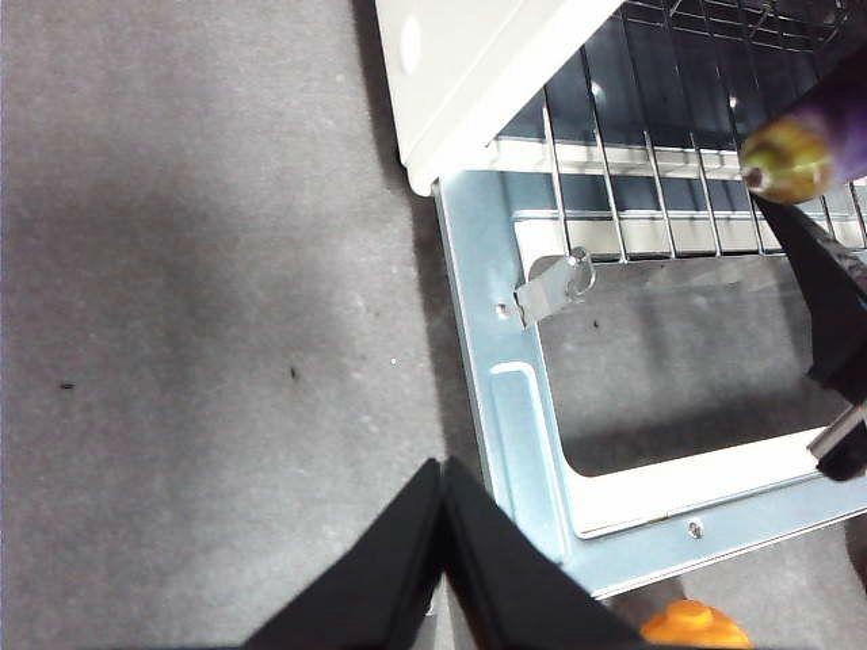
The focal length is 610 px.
**In the end effector's frame, what displacement reaches the eggplant? Report lengths in inches. Answer in a sentence.**
Relative to the gripper's fingertips, the eggplant is positioned 5.1 in right, 2.1 in up and 4.9 in forward.

